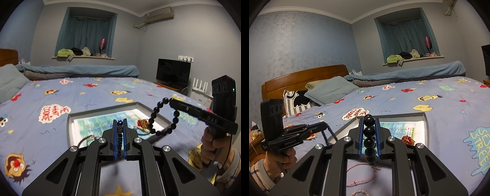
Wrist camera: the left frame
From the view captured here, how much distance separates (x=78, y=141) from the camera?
213mm

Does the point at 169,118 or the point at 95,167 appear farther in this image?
the point at 169,118

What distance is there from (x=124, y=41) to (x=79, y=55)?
1278mm

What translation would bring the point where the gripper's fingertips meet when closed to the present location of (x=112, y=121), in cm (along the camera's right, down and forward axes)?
(-2.9, 4.3, 18.6)

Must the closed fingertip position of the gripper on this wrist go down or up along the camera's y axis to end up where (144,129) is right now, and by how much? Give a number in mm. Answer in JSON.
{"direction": "down", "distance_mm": 60}

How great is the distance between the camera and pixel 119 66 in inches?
51.41

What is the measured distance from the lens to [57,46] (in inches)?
60.52

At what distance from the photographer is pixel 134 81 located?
107.8cm

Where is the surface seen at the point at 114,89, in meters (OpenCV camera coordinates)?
(-0.049, -0.079, 0.707)

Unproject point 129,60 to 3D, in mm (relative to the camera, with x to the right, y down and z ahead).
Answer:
(268, -1140, 2560)

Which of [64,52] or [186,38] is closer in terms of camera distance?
[186,38]

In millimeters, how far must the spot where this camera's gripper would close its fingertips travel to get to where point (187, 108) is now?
127

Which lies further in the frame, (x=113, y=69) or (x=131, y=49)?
(x=131, y=49)

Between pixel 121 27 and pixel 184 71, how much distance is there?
2042 millimetres

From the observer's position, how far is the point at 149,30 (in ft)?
6.290

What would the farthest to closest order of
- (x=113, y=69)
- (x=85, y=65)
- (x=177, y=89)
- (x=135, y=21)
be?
(x=135, y=21), (x=177, y=89), (x=113, y=69), (x=85, y=65)

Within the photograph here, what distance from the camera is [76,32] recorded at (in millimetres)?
2012

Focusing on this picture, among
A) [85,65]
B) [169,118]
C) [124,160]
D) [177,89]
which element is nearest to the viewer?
[124,160]

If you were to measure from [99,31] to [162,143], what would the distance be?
126.48 inches

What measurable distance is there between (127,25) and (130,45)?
0.671m

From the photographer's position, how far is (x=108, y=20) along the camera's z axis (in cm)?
215.3

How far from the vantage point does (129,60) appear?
2.557 metres

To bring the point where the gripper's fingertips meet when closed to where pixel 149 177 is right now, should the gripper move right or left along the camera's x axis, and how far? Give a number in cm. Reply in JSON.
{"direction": "right", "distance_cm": 1.8}

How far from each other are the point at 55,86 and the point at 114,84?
52.1 cm

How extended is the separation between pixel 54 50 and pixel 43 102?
199.7 cm

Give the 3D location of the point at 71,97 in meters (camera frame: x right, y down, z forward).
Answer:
(-0.286, -0.011, 0.479)

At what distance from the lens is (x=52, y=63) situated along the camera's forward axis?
1631 millimetres
